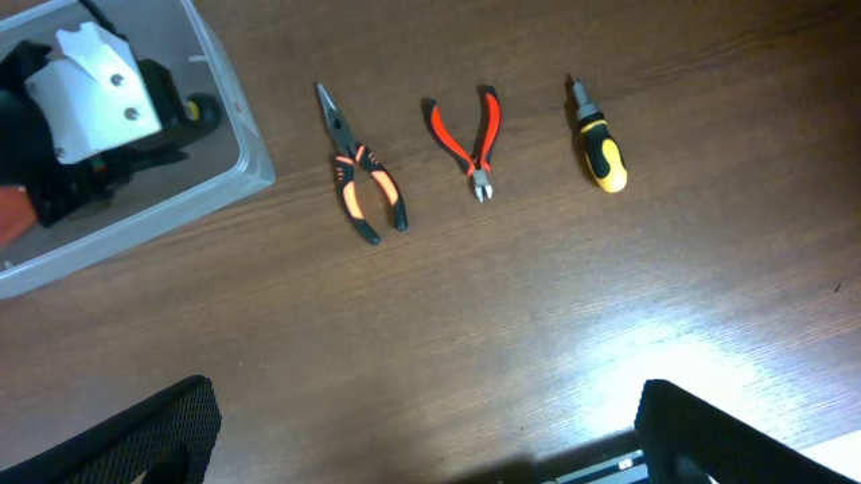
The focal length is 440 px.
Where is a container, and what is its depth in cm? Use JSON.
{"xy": [70, 249], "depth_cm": 33.9}
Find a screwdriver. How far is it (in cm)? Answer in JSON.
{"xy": [606, 160], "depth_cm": 40.8}
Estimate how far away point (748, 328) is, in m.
0.42
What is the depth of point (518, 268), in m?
0.43
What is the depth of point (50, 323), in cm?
42.7
